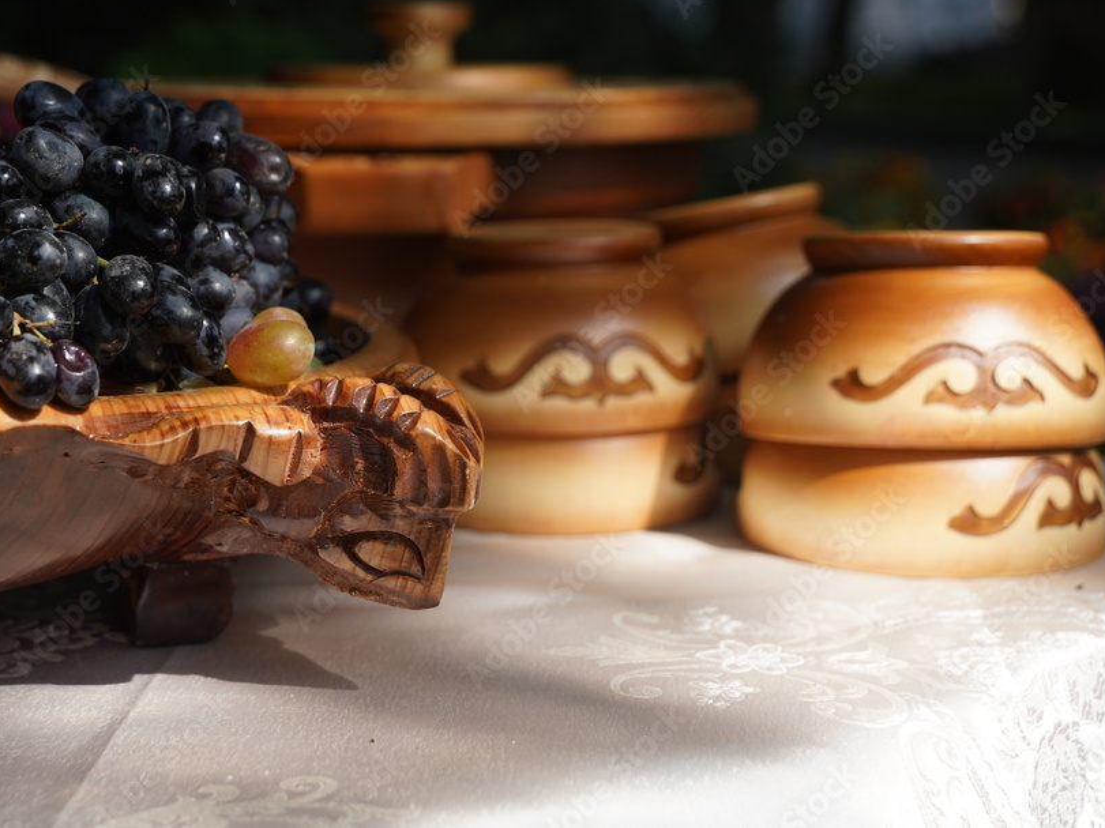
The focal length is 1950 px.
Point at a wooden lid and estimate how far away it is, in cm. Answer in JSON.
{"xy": [466, 98], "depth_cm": 80.3}
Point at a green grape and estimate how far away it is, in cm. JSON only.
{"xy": [270, 353], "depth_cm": 58.1}
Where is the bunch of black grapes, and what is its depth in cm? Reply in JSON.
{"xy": [74, 245], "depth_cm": 57.2}
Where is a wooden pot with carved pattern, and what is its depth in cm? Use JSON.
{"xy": [928, 411], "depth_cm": 67.7}
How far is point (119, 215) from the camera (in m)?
0.591
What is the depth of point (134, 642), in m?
0.625
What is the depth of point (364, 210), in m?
0.793
